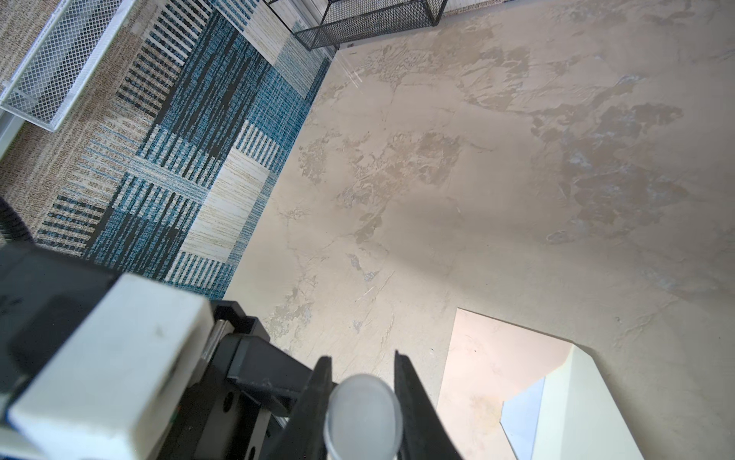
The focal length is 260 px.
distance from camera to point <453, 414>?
0.285 m
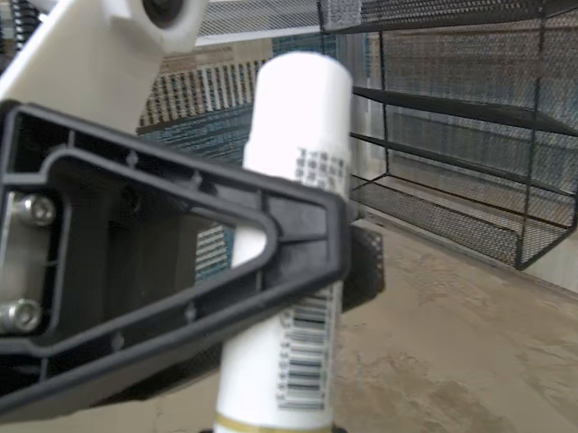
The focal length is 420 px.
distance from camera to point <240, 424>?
0.079 m
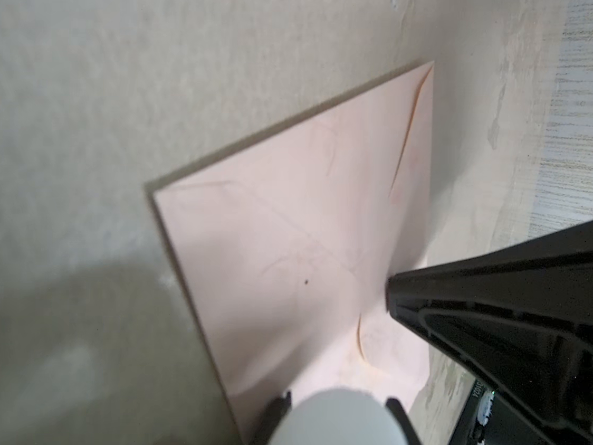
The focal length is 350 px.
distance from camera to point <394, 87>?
0.112 m
